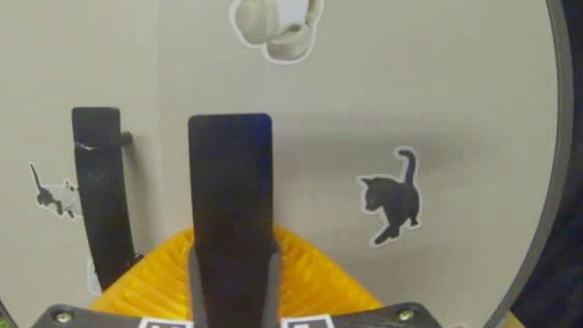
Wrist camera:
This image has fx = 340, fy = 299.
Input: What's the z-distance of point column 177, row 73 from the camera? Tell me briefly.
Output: Roughly 15.9 cm.
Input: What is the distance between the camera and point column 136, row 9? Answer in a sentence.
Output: Its depth is about 15.6 cm.
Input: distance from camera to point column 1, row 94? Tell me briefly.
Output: Roughly 16.9 cm.
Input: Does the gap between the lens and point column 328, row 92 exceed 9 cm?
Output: yes
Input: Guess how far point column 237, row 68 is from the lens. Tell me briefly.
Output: 15.8 cm or so.
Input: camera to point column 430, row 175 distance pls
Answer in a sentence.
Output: It's 17.3 cm away.
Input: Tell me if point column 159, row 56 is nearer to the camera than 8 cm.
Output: no
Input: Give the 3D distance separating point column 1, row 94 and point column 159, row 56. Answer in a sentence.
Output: My estimate is 14.4 cm.
